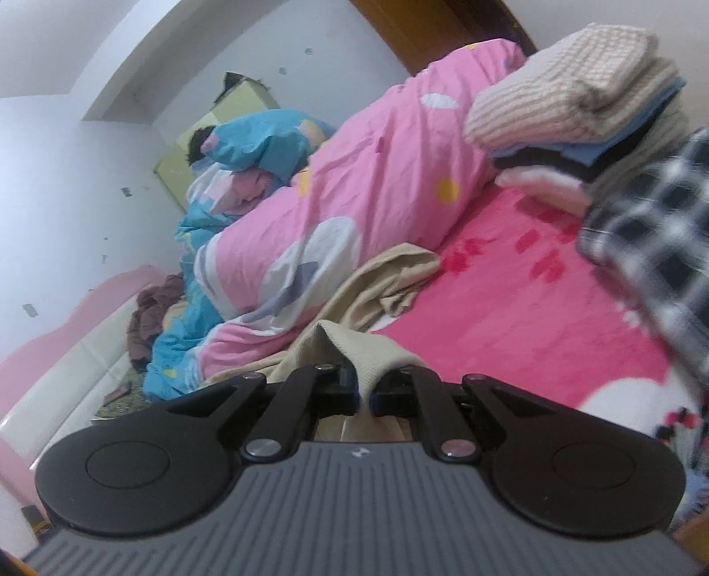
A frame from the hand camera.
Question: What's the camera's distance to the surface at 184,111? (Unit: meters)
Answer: Roughly 2.554 meters.

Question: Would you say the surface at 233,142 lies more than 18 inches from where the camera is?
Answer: Yes.

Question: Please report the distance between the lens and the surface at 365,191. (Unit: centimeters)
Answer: Roughly 62.1 centimeters.

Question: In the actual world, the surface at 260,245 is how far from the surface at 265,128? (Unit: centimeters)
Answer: About 34.8 centimeters, straight-line.

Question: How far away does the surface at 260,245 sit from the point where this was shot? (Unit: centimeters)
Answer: Looks like 63.1 centimeters.

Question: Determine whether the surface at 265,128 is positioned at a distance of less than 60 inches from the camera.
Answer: Yes.

